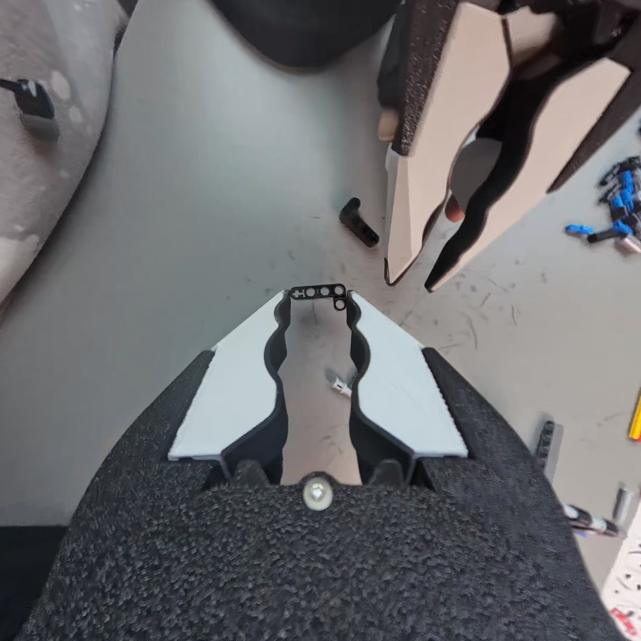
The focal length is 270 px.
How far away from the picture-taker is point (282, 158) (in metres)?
0.17

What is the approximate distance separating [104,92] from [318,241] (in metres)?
0.15

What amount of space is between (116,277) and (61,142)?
0.07 meters

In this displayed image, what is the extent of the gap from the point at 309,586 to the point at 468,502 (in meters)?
0.03

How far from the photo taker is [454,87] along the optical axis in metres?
0.09

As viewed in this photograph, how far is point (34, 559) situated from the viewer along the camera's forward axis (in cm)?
14.6

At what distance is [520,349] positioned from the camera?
0.19 metres

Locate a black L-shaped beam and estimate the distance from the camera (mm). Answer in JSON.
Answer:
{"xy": [321, 294], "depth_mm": 149}

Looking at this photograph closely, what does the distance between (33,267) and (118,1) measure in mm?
168

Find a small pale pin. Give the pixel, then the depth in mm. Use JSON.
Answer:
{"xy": [340, 384], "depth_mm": 174}

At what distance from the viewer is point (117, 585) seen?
0.134 ft

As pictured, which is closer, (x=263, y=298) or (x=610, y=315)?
(x=263, y=298)

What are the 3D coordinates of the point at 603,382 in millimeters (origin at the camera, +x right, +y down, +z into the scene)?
(208, 45, 198)

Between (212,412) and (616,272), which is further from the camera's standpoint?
(616,272)

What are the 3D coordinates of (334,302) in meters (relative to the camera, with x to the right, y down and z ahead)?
(0.008, -0.010, 0.152)

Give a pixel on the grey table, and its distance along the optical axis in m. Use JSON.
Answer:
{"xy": [194, 215], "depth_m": 0.168}

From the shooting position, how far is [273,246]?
0.17 meters

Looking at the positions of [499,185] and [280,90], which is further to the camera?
[280,90]

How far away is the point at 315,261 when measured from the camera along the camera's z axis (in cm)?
17.6

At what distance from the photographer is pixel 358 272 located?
179 mm
